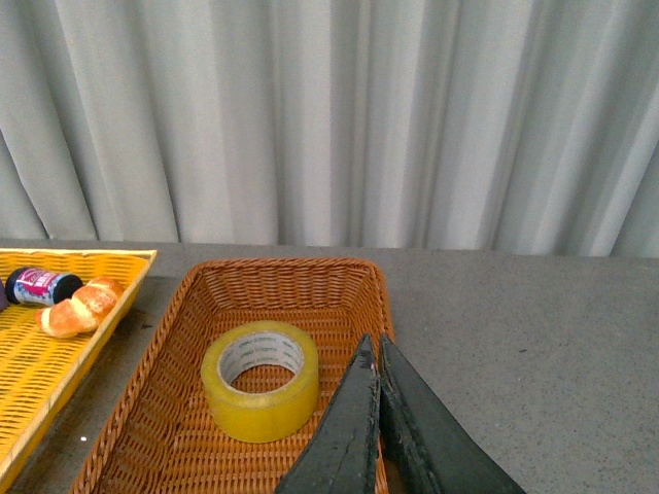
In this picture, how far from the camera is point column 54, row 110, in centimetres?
61 centimetres

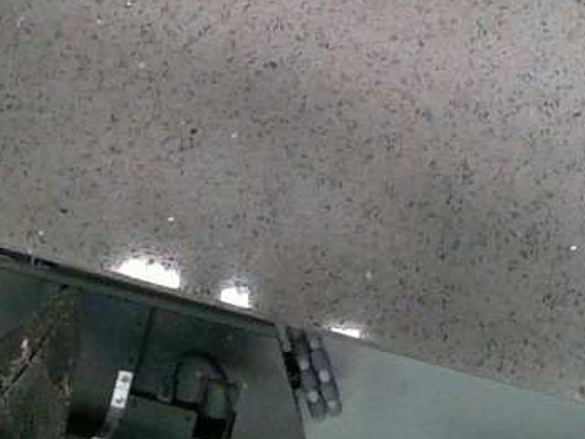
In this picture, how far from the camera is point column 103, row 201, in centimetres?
26 centimetres

